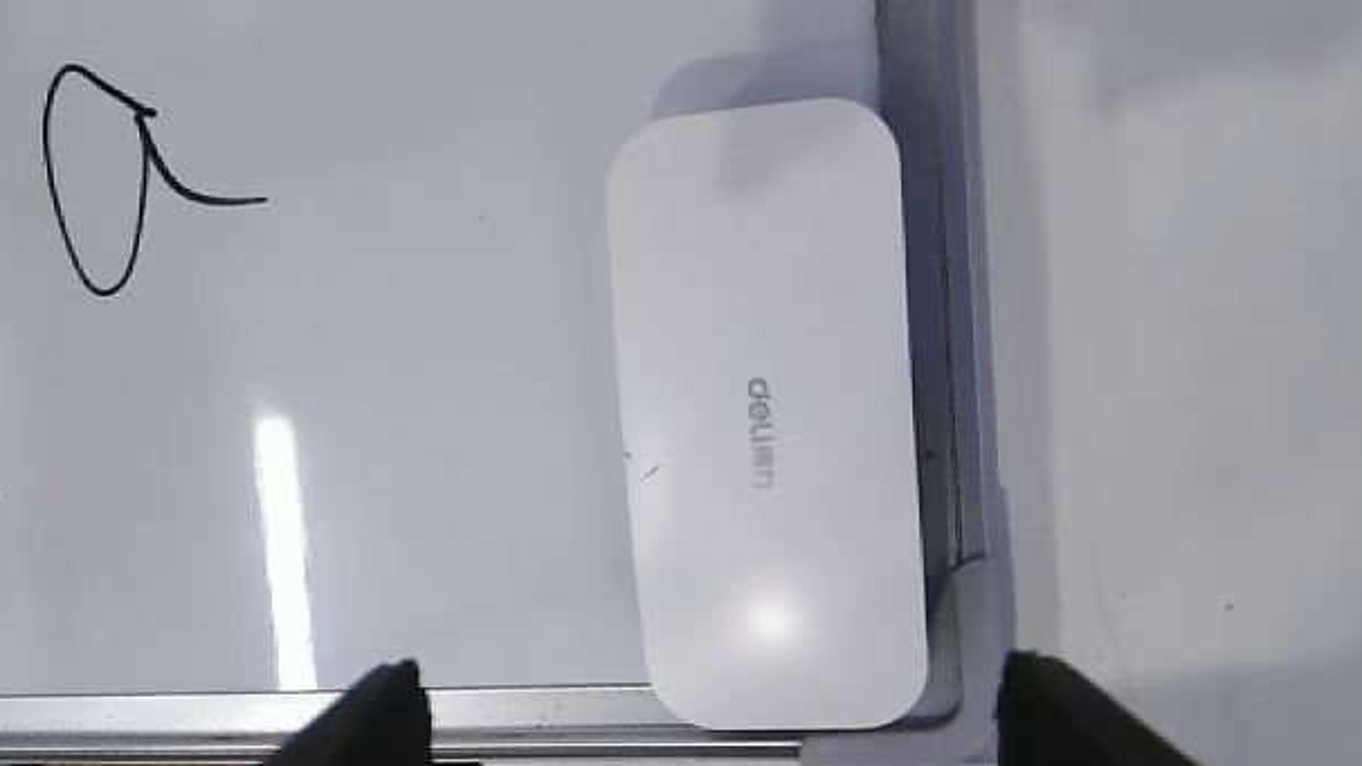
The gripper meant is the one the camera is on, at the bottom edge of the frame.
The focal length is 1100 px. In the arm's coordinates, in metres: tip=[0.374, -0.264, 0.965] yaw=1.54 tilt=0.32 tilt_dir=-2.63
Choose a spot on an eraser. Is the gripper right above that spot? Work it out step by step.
Eraser: pixel (767, 407)
Spot straight below the gripper: (782, 543)
Gap right in the image: about -0.004 m
Gap up in the image: about 0.027 m
Image right, in the arm's axes = (cos(yaw), sin(yaw)) = (cos(1.54), sin(1.54)) = (0.031, 1.000)
Image up, in the arm's axes = (-sin(yaw), cos(yaw)) = (-1.000, 0.031)
Move = gap right * image right + gap up * image up = -0.004 * (0.031, 1.000) + 0.027 * (-1.000, 0.031) = (-0.027, -0.003) m
Target = tip + move = (0.374, -0.264) + (-0.027, -0.003) = (0.347, -0.267) m
Distance to move = sqrt((-0.027)^2 + (-0.003)^2) = 0.027 m
Lined up (within 0.02 m)? 0.027 >= 0.02, so no
